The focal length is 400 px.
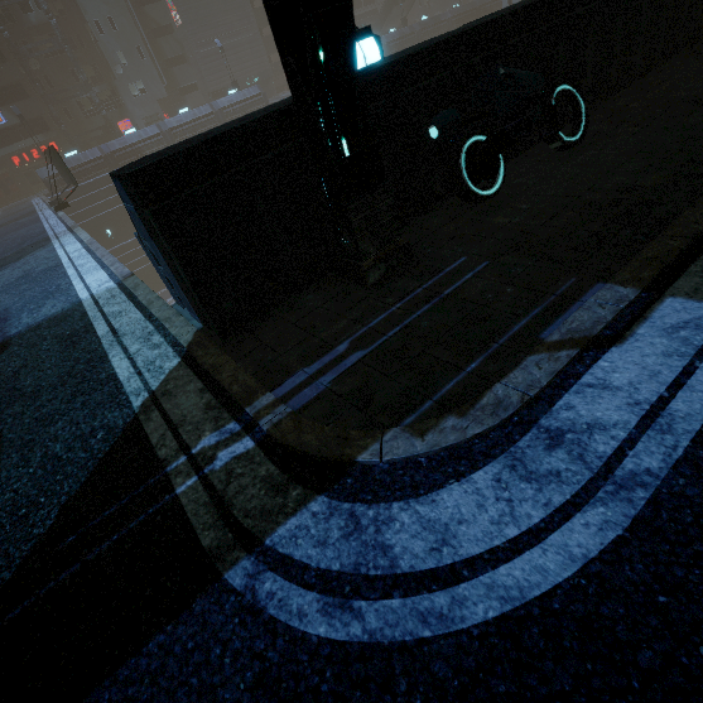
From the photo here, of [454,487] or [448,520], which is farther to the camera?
[454,487]

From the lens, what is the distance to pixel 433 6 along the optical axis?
7350 cm

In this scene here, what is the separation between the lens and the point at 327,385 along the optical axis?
12.1 feet

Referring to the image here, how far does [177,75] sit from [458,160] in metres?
59.1

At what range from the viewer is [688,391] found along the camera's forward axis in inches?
105

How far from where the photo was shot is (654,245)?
13.1ft

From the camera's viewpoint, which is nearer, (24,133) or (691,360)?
(691,360)

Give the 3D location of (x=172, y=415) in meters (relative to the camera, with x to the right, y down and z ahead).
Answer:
(-1.80, 0.65, 3.94)

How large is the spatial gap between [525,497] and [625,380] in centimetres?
118

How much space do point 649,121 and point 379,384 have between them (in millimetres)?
6741

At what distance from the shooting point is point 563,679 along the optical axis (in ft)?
5.67

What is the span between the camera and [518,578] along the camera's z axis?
6.79ft

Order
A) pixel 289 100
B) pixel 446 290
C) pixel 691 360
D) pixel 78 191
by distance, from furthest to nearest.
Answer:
pixel 78 191 > pixel 289 100 > pixel 446 290 > pixel 691 360

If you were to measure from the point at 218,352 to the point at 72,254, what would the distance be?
32.9 ft

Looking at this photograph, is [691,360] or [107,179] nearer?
[691,360]

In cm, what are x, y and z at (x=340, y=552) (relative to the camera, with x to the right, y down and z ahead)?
(-7, 121, 241)

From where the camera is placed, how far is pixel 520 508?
235 centimetres

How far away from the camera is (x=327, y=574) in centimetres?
232

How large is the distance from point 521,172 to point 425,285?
3376 mm

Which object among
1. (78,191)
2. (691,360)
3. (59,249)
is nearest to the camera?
(691,360)

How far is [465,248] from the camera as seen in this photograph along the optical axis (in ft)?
16.6

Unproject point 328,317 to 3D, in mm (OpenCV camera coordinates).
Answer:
(-270, -386, 4629)

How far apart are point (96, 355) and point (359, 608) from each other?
5.19 meters
